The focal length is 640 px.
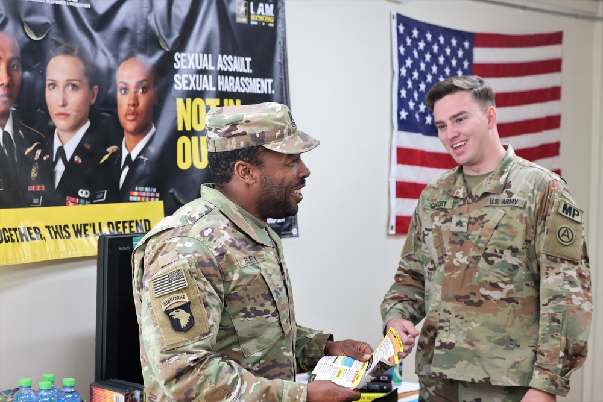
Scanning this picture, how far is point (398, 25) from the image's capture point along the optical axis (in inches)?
156

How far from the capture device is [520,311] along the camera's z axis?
2.46 m

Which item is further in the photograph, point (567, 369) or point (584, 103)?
point (584, 103)

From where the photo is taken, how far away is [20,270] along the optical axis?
2678mm

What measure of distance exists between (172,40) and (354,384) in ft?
6.57

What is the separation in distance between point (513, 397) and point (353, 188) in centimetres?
171

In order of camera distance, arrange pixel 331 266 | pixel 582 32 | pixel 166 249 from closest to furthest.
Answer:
pixel 166 249 < pixel 331 266 < pixel 582 32

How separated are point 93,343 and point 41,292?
0.35 metres

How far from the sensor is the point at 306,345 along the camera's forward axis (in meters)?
2.10

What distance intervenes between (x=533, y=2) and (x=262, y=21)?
2355 mm

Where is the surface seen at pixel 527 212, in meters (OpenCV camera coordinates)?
(0.87, 0.04, 2.44)

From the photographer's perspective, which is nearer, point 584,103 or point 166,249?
point 166,249

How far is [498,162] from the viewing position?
2613 mm

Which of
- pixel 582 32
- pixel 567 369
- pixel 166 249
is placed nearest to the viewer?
pixel 166 249

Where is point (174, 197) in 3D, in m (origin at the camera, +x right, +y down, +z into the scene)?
(-0.62, -0.01, 3.11)

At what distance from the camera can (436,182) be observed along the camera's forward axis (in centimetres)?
278

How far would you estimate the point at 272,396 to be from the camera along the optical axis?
1654 millimetres

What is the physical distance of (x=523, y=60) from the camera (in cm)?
458

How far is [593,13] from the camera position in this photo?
505 centimetres

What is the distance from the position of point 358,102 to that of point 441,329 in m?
1.71

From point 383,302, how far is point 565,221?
32.8 inches

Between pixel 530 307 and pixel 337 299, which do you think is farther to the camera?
pixel 337 299

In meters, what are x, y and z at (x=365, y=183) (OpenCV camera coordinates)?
(0.40, -0.11, 3.92)
